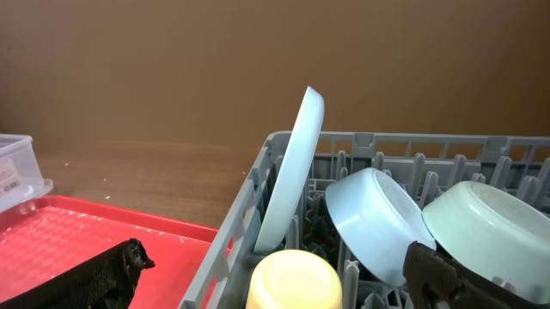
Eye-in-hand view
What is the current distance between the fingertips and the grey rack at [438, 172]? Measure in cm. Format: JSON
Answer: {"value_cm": 40.8}
